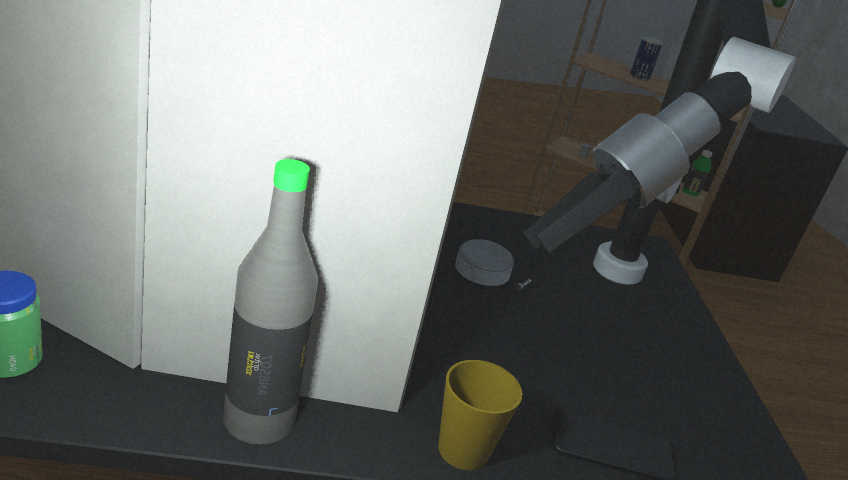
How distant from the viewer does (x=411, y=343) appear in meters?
0.829

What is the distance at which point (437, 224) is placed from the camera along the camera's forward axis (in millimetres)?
755

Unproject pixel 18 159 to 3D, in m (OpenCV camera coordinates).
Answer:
(-0.417, -0.083, 0.796)

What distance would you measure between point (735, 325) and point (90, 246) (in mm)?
2178

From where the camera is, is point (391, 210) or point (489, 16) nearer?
point (489, 16)

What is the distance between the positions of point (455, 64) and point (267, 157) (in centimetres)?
19.6

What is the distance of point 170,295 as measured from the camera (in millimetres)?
804

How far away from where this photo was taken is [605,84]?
4.416 m

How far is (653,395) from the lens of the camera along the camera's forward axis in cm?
100.2

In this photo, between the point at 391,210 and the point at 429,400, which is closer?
the point at 391,210

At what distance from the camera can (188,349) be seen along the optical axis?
0.839 meters

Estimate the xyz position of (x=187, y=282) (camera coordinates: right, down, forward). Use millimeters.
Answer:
(-243, 44, 795)

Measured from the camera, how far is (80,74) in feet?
2.332

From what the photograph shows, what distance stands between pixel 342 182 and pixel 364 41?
0.137 meters

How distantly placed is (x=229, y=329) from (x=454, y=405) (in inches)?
9.94

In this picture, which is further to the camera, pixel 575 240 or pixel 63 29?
pixel 575 240

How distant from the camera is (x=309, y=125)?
706mm

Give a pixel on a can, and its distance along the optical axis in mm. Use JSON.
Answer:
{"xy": [484, 263], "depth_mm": 1132}
